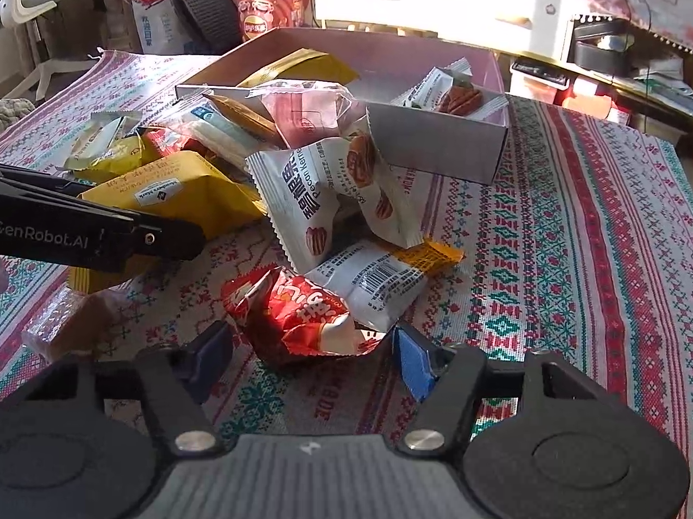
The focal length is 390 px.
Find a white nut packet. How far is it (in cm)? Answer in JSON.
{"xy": [299, 183], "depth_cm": 17.7}
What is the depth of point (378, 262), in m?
0.177
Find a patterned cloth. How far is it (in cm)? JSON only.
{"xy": [591, 256], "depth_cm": 19.0}
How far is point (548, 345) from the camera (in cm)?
15.1
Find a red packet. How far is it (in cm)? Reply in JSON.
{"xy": [290, 319], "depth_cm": 12.7}
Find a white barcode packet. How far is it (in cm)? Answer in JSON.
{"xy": [377, 284], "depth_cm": 16.5}
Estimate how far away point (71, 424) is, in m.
0.052
